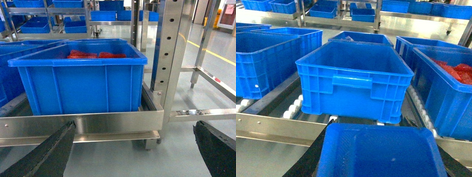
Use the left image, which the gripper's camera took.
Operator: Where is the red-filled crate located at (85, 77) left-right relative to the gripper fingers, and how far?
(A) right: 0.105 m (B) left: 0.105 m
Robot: (B) left: 0.105 m
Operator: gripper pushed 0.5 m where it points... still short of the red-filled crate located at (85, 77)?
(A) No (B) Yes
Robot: (A) No
